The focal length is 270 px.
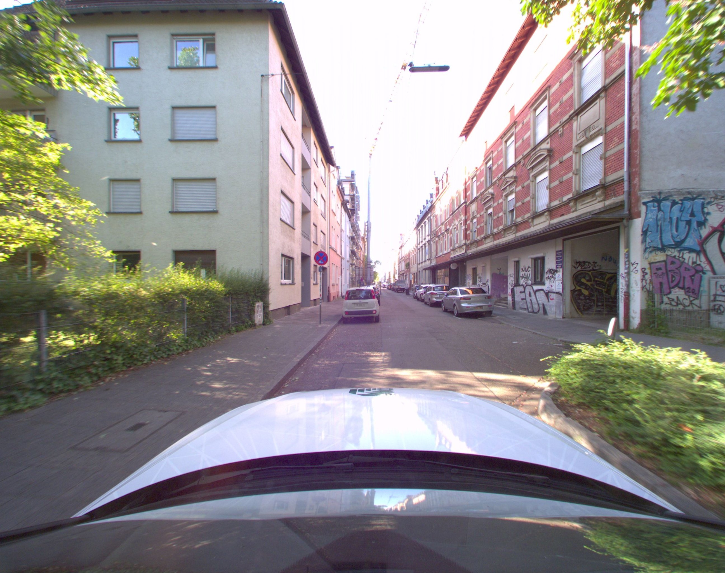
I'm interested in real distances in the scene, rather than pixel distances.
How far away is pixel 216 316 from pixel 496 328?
917cm

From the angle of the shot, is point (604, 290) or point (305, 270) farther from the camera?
point (305, 270)

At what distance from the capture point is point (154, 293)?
17.4 ft

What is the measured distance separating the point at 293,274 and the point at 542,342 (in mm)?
10867

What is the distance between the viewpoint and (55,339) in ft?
11.9

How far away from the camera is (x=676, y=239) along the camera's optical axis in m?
8.06

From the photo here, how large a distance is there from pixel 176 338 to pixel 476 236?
70.5 ft

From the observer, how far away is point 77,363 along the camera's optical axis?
3855 mm

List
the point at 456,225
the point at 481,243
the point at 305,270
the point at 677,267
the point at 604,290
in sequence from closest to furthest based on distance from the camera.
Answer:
the point at 677,267 < the point at 604,290 < the point at 305,270 < the point at 481,243 < the point at 456,225

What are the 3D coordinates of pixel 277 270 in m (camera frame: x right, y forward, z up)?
(-3.75, 11.23, 0.58)

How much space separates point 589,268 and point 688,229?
136 inches

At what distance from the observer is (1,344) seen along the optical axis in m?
3.12

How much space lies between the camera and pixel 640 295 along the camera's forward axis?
26.7 feet

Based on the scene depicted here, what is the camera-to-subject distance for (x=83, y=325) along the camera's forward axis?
3954 millimetres

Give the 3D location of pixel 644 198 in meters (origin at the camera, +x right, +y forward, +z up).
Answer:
(8.23, 8.06, 2.53)

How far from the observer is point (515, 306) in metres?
15.3

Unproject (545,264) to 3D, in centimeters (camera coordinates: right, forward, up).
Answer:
(837, 1276, 94)

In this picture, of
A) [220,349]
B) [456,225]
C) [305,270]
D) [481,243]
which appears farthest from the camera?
[456,225]

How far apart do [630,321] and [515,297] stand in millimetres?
6856

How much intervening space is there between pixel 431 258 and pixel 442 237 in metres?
5.72

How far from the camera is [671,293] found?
26.0ft

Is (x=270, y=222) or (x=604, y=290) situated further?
(x=604, y=290)

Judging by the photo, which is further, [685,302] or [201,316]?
[685,302]
